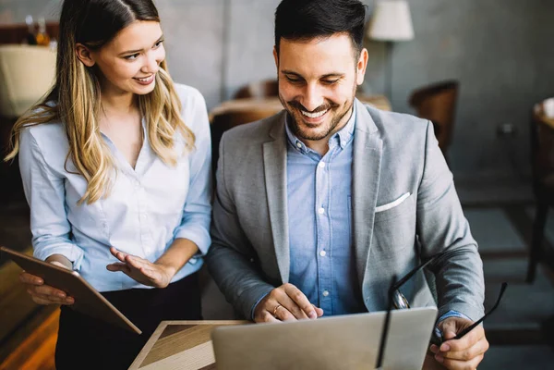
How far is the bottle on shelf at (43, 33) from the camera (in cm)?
471.5
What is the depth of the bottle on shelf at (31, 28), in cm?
478.9
